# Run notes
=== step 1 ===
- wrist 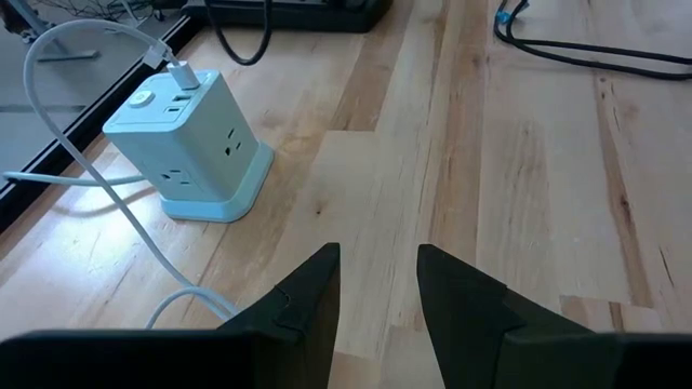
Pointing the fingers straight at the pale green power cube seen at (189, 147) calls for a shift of 11 centimeters left and 1 centimeter up.
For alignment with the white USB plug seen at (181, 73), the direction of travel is left.
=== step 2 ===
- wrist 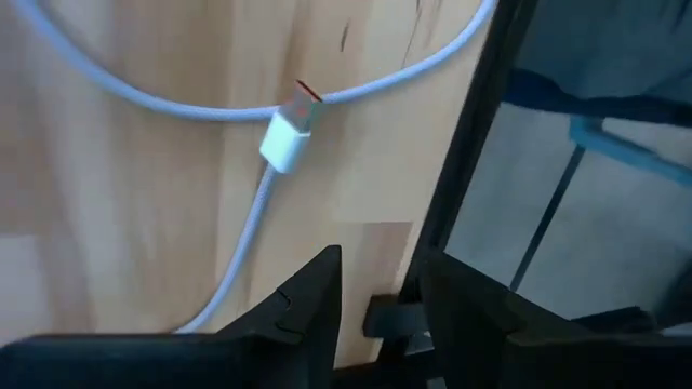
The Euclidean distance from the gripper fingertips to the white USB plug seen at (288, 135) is 6 centimeters.
